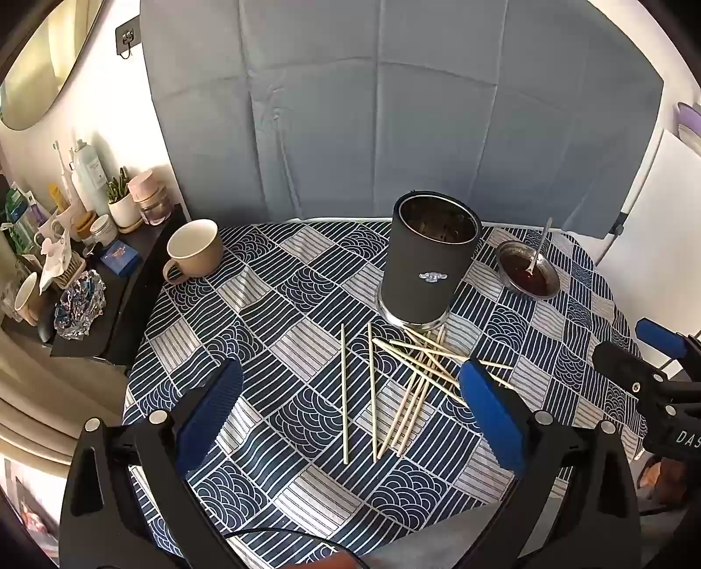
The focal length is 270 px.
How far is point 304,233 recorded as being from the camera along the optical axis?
19.84 inches

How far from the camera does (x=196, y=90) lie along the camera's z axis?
0.29 metres

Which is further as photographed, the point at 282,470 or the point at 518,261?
the point at 518,261

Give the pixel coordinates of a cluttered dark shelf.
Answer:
(88, 272)

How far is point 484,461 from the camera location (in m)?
0.26

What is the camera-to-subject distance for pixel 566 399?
0.30 meters

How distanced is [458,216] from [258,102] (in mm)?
344

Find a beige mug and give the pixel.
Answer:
[195, 252]

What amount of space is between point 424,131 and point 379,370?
38.1cm

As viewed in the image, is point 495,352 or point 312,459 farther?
point 495,352

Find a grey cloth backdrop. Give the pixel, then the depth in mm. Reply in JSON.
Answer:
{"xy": [394, 110], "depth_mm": 355}

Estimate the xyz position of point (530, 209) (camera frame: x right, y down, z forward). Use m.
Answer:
(0.425, -0.184, 0.517)

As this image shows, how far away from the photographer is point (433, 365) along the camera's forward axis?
1.134 ft

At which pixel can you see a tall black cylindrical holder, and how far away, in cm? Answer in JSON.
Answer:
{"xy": [427, 258], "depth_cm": 28.4}

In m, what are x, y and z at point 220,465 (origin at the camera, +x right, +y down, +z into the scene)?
(-0.156, 0.212, 0.245)

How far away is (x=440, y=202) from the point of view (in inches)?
12.93

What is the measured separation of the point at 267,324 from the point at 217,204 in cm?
27.9

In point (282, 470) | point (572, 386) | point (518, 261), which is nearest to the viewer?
point (282, 470)

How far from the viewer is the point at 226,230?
0.51 meters

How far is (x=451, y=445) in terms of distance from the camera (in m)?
0.28

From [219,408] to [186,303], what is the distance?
38.1cm
